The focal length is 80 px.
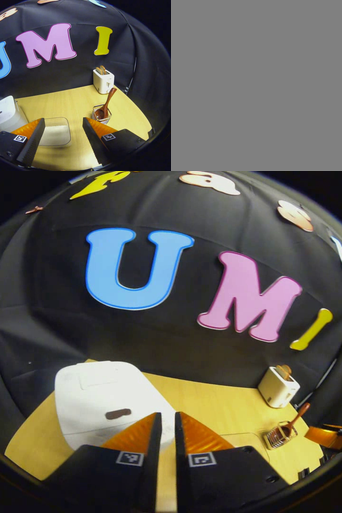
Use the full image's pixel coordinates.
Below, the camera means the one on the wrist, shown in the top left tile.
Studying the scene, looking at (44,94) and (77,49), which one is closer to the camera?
(77,49)

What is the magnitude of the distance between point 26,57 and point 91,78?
23.20 inches

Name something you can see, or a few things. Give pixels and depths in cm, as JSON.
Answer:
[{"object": "chopstick holder", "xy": [101, 116], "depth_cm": 34.8}, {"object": "wooden spoon", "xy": [105, 104], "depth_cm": 36.0}]

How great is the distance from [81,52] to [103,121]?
1.666 feet

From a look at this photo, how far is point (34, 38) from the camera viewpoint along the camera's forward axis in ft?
0.97

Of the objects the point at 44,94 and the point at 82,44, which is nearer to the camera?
the point at 82,44

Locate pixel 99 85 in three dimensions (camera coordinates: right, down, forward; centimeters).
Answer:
(11.5, 0.3, 62.3)

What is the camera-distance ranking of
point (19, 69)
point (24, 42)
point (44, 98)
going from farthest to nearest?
point (44, 98) > point (19, 69) > point (24, 42)

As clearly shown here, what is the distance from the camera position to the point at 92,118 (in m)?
0.42

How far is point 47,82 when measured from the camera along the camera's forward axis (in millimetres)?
567

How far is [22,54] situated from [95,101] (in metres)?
0.63

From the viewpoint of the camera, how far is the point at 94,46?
52.0 centimetres

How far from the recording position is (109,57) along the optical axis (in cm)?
65.1

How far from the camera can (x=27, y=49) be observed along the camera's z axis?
1.056 feet

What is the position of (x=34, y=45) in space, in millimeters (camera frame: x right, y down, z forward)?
(-279, -283, 327)

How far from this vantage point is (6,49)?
22.9cm

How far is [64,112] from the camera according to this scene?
0.47 metres

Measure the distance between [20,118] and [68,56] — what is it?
1.712 feet
